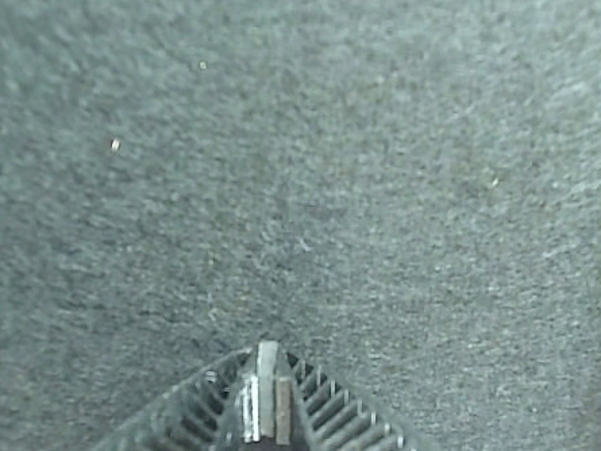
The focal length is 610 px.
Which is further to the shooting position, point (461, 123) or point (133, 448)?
point (461, 123)

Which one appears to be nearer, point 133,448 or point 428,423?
point 133,448

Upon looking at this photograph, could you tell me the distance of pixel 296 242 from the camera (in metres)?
0.134

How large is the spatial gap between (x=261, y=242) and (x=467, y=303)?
4.9 cm

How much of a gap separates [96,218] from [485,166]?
0.267ft

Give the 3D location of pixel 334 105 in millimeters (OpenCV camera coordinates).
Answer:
(7, -24, 126)

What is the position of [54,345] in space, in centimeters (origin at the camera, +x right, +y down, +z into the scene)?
(-5.2, 2.5, 13.2)

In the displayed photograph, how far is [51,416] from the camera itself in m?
0.136

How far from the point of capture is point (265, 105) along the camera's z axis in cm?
12.6

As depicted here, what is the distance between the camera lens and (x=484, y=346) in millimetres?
141

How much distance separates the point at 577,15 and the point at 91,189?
103 millimetres

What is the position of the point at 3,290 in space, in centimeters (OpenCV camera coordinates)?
(-6.1, 1.4, 12.9)

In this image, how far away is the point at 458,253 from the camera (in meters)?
0.136

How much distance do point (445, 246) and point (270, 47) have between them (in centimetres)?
5.6

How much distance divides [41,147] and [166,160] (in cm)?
2.4

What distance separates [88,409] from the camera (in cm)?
13.6

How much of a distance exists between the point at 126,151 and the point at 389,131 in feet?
0.174

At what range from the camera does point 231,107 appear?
0.126 m

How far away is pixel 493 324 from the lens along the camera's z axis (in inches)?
5.52

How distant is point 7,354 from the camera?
0.133m
